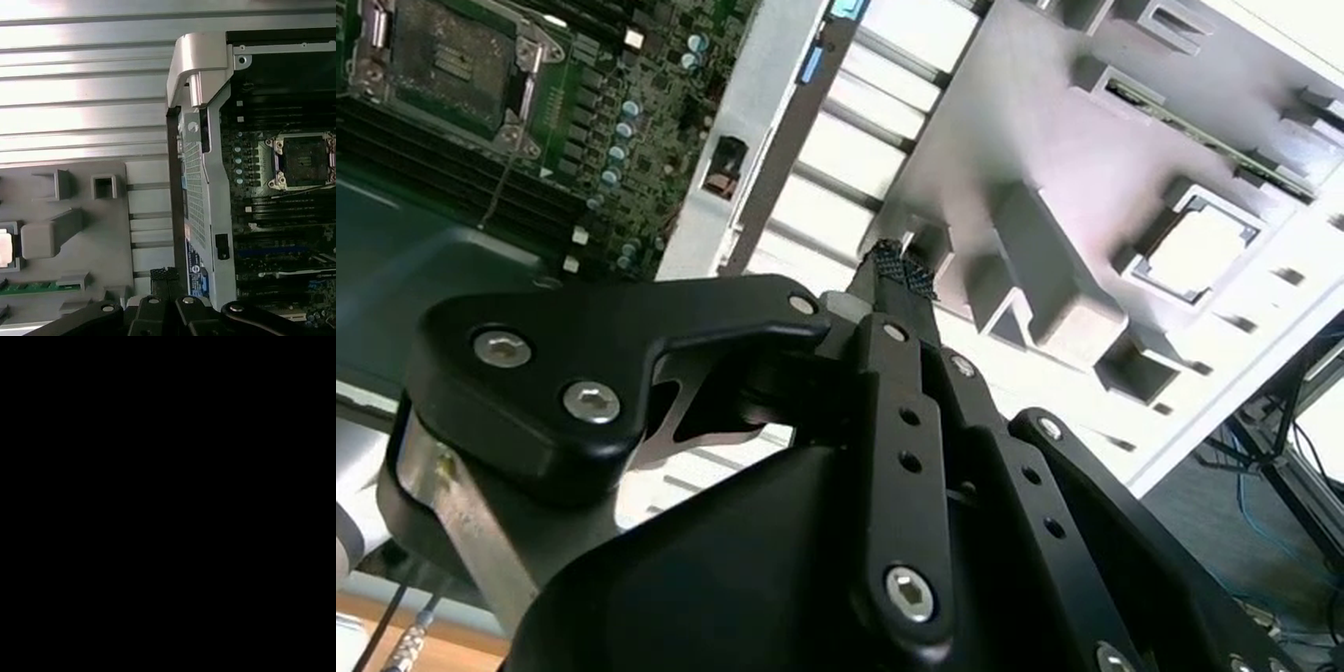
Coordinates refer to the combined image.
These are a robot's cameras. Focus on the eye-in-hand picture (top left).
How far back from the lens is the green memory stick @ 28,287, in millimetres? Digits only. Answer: 341
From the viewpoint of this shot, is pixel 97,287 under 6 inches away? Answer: no
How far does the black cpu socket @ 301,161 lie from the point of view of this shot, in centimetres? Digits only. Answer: 37.7
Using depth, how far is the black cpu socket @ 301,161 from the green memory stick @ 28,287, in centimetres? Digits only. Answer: 39.1
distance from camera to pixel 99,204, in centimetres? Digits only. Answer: 36.9
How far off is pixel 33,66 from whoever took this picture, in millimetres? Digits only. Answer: 375
